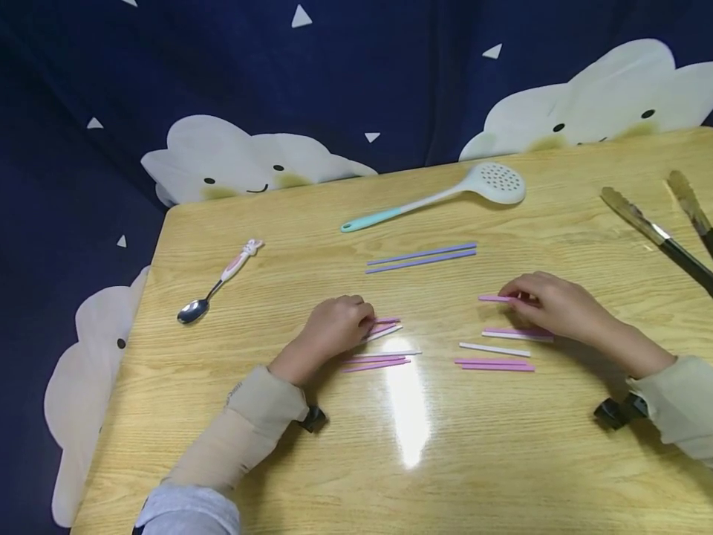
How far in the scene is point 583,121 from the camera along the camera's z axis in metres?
0.573

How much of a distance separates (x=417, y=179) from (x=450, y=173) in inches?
2.27

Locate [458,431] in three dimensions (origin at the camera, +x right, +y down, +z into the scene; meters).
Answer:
(0.120, 0.215, 0.417)

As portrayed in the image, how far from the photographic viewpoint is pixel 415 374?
45.9 centimetres

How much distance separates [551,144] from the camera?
0.605 meters

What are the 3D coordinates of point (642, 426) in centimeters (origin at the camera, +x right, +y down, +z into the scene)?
(31.0, 19.1, 38.1)

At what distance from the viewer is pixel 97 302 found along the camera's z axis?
0.520 m

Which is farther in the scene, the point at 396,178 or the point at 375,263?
the point at 396,178

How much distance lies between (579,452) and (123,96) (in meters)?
0.776

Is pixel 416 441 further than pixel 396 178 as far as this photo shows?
No

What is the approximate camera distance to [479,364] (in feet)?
1.474

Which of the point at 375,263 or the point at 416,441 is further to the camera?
the point at 375,263

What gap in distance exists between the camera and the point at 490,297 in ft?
1.420

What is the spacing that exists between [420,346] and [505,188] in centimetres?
30.2

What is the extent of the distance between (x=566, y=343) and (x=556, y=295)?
4.36 inches

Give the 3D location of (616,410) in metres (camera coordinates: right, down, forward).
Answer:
(0.263, 0.160, 0.356)

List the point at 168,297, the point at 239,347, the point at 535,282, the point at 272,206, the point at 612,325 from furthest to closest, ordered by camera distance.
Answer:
1. the point at 272,206
2. the point at 168,297
3. the point at 239,347
4. the point at 535,282
5. the point at 612,325

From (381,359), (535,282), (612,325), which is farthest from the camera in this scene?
(381,359)

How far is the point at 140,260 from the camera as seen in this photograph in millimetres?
615

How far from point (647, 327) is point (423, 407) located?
0.301m

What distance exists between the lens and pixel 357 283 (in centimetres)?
54.5

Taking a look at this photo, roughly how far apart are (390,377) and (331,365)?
0.081 metres

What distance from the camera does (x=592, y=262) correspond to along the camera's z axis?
493mm
